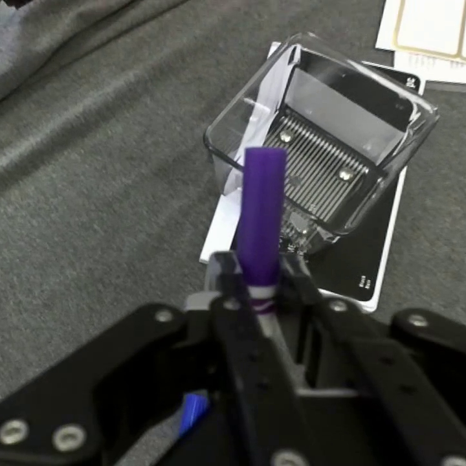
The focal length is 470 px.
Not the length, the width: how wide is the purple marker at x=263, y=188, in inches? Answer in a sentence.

A grasp on the purple marker at x=263, y=188 requires a jaw opening of about 0.5 inches.

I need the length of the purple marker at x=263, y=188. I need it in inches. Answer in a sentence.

The object referred to as the purple marker at x=263, y=188 is roughly 2.0 inches long.

